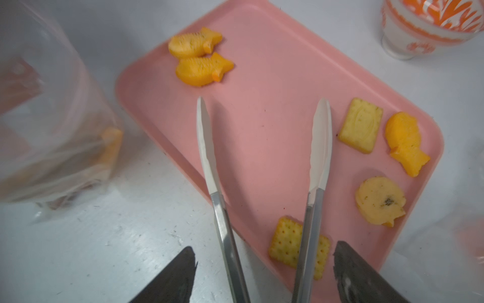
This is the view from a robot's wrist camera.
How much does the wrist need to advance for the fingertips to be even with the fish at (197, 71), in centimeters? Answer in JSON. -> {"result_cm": 14.5}
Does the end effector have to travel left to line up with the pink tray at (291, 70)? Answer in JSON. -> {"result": false}
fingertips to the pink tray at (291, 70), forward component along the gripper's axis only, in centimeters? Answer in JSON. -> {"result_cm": 17.7}
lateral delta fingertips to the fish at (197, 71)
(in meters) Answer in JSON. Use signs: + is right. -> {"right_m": -0.066}
